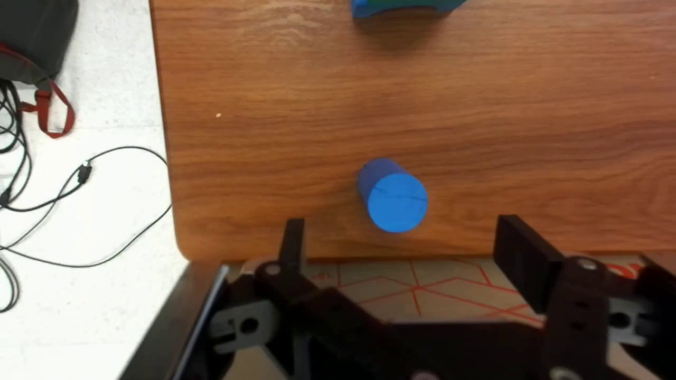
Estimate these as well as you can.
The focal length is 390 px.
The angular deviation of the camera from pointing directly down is 12°.
